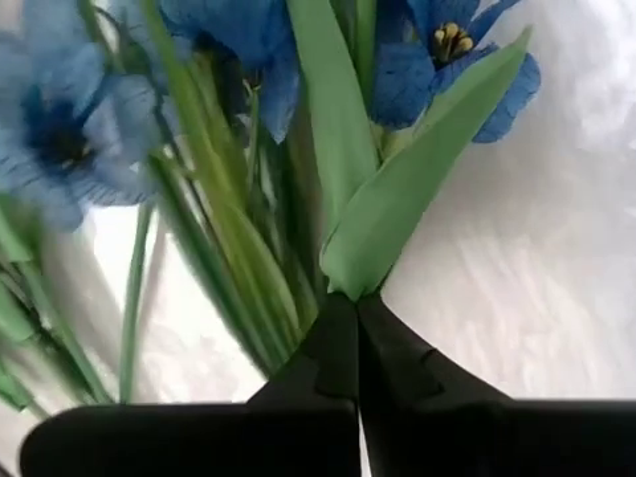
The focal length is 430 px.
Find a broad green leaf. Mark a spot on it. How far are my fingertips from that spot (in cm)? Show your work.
Where the fingertips would meet: pixel (352, 313), depth ≈ 10.9 cm
Broad green leaf: pixel (387, 207), depth ≈ 9.3 cm
Forward = object depth - fingertip depth = 9.3 - 10.9 = -1.6 cm
Right of the fingertips ≈ 0.6 cm
Down from the fingertips ≈ -2.6 cm
Total distance = sqrt(forward^2 + right^2 + down^2) = sqrt((-1.6)^2 + 0.6^2 + (-2.6)^2) = 3.1 cm
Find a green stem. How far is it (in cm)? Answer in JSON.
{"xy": [125, 371], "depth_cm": 18.7}
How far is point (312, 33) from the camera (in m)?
0.086
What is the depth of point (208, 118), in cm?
10.4
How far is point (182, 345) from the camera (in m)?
0.172
